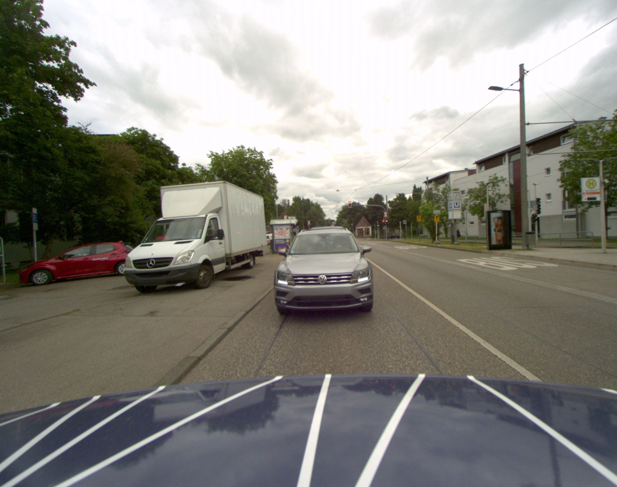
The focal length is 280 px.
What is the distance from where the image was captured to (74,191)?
13.5m

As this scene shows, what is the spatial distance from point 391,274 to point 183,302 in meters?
6.94

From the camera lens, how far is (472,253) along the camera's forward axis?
16419mm

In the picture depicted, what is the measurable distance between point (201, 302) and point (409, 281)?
613 cm

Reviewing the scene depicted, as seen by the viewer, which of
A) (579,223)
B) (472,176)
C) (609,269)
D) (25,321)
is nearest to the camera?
(25,321)

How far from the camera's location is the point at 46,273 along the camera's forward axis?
11511 mm

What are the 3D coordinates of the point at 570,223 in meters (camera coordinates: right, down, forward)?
(25.66, -1.90, 25.20)

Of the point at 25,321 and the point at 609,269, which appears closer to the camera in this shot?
the point at 25,321

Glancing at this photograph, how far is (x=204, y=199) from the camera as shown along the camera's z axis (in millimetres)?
9280

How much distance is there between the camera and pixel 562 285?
7.26m

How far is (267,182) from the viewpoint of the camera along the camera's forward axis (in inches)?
2052

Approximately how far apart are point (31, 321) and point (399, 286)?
28.4 ft

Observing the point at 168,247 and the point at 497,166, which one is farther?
the point at 497,166

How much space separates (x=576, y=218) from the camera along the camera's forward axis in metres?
24.7

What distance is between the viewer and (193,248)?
7.95 metres

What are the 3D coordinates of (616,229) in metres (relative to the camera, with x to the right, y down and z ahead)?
(26.51, -1.14, 21.83)

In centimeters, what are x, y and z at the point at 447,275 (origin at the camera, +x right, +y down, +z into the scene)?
(506, 117, 975)

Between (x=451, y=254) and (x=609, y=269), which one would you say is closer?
(x=609, y=269)

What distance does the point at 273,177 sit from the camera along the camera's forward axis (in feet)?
169

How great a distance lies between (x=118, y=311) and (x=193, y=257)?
2.00 meters

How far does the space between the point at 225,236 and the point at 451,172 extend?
45032 mm

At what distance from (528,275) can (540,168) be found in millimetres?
27517

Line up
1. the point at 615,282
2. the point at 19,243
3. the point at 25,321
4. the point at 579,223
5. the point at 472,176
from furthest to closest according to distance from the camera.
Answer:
the point at 472,176 → the point at 579,223 → the point at 19,243 → the point at 615,282 → the point at 25,321
